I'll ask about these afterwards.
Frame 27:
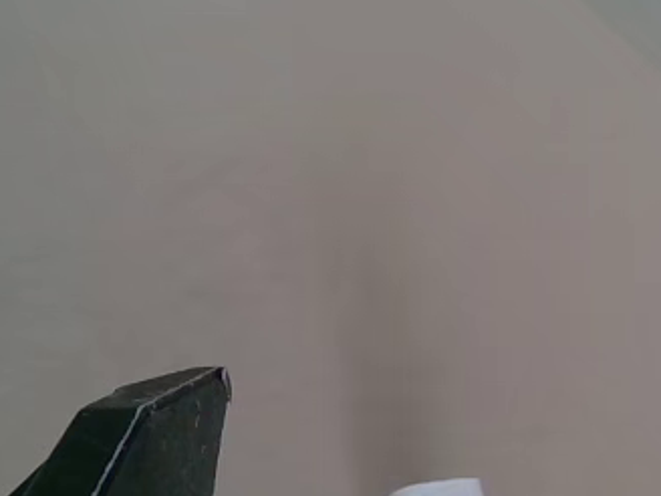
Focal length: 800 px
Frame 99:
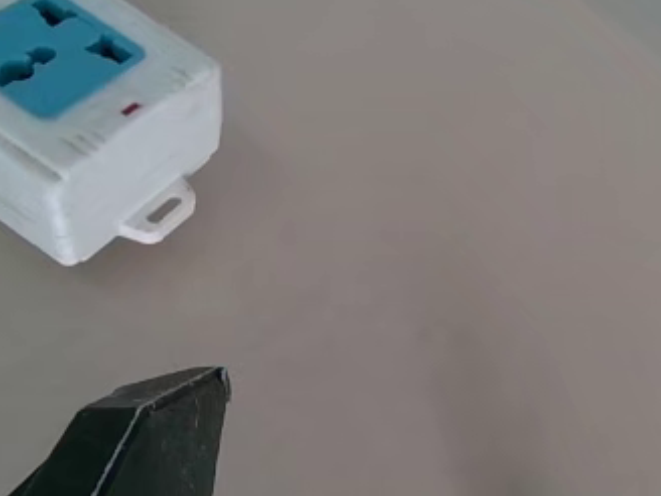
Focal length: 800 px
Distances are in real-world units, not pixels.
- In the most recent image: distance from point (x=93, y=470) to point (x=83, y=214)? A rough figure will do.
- ~5 inches
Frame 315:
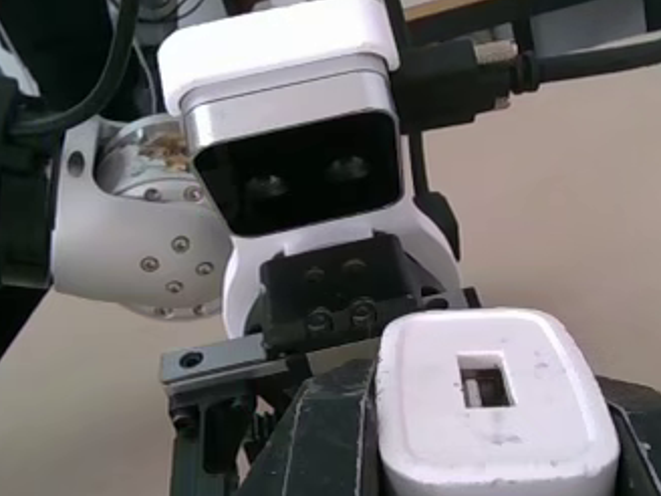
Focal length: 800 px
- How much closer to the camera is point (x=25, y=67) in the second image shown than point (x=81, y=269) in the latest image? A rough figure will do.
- 2 inches
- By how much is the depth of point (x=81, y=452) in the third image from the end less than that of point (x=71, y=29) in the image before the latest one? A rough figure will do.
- 5 inches
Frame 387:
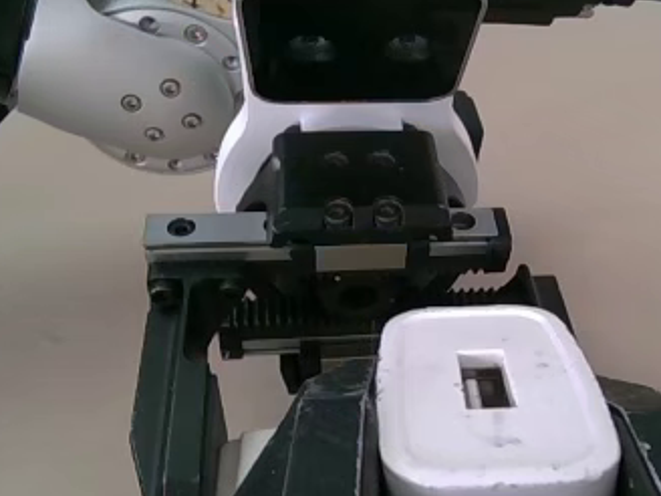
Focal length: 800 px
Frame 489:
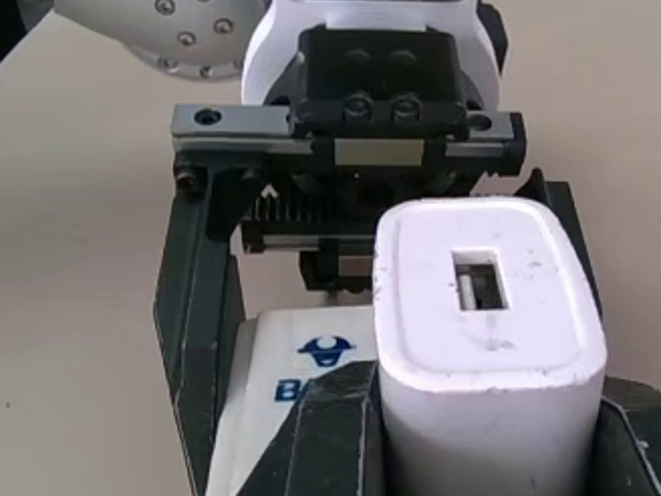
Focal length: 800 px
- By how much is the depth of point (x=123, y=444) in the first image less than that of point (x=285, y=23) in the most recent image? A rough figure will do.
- 4 inches
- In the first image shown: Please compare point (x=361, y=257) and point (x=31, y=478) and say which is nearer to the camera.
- Point (x=31, y=478)
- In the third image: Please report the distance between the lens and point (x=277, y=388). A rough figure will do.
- ~7 inches
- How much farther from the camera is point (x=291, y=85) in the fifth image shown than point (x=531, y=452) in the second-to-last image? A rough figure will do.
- 4 inches
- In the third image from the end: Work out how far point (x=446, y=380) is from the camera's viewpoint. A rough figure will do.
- ~3 inches
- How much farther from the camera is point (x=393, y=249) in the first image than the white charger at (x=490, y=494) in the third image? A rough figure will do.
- 6 inches
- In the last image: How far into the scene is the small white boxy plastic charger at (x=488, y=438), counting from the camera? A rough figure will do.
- ~3 inches
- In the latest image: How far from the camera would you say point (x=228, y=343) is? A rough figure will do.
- ~6 inches
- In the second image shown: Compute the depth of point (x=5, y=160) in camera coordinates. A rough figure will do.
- ~7 inches
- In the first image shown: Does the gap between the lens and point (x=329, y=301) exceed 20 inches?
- No
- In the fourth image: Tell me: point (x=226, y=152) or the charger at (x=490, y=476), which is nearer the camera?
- The charger at (x=490, y=476)
